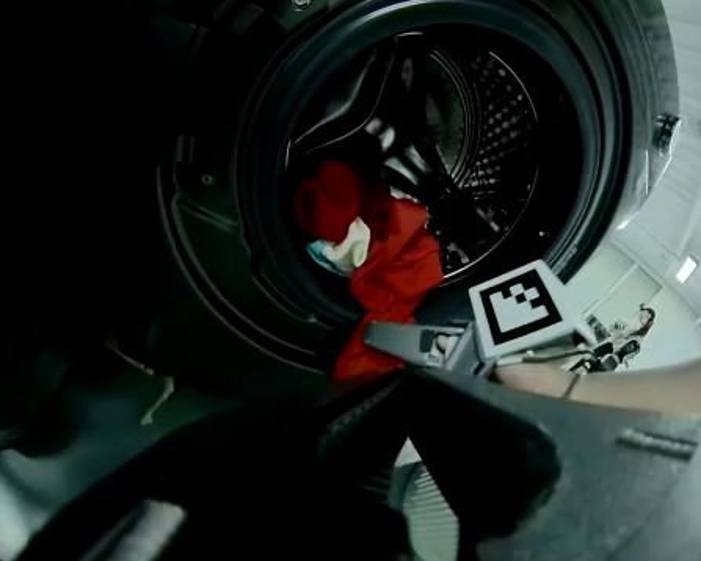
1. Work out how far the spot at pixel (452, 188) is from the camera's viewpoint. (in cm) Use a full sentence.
Measured from the camera, the spot at pixel (452, 188) is 58.1 cm away.
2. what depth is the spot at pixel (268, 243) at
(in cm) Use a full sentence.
The estimated depth of the spot at pixel (268, 243) from the camera is 21.2 cm.
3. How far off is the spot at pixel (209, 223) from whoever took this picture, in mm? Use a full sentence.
The spot at pixel (209, 223) sits 192 mm from the camera.
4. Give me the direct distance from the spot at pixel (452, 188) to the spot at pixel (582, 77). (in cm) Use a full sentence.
A straight line from the spot at pixel (452, 188) to the spot at pixel (582, 77) would be 49.1 cm long.
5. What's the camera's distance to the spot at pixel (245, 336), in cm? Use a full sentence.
The distance between the lens and the spot at pixel (245, 336) is 26.6 cm.
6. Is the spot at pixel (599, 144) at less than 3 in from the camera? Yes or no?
no
